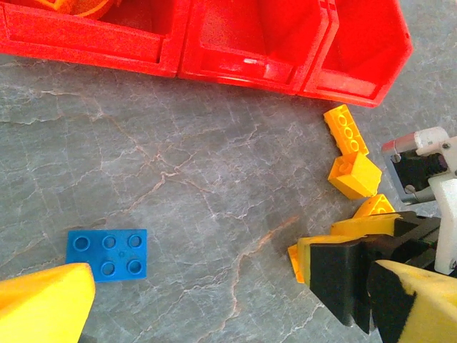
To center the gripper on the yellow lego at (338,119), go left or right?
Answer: right
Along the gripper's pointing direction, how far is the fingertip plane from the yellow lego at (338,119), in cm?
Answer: 24.1 centimetres
